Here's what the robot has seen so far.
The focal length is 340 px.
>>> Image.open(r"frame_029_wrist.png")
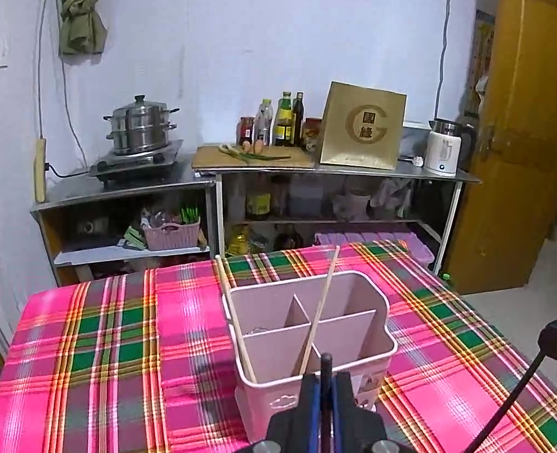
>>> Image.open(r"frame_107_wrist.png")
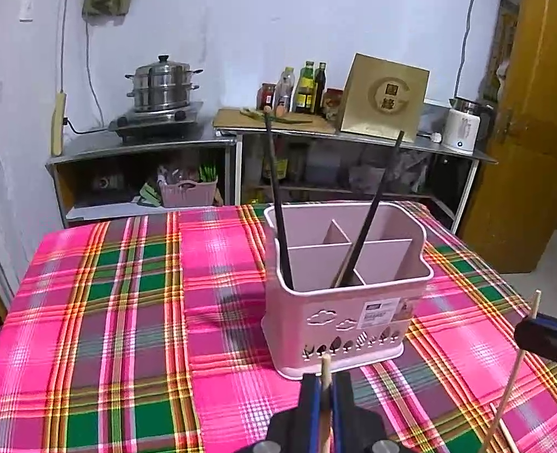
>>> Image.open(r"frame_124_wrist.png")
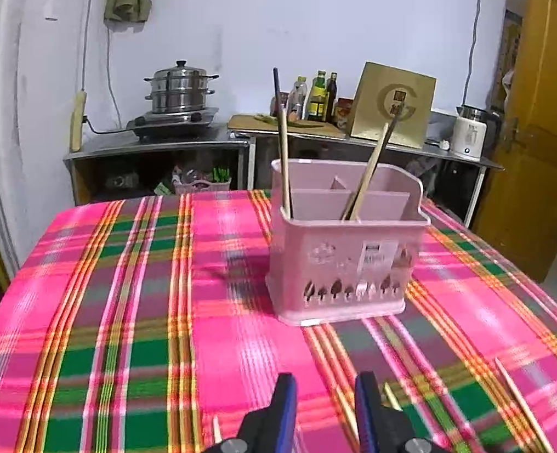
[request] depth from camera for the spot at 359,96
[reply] 1.20 m.
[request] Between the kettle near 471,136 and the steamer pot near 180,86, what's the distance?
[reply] 1.20 m.
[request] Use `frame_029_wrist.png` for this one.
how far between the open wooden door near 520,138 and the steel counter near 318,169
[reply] 1.08 m.
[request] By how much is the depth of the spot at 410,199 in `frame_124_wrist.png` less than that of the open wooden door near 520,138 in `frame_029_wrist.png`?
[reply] 0.99 m.
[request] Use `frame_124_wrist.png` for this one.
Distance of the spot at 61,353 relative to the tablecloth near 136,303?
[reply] 0.10 m.
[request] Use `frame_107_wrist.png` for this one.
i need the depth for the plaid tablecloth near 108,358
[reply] 0.31 m.
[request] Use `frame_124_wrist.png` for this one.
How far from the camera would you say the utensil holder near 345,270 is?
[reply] 0.31 m.
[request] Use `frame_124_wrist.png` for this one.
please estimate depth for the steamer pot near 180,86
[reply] 1.23 m.
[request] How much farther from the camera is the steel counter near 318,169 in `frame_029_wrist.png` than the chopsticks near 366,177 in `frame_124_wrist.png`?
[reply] 0.88 m.
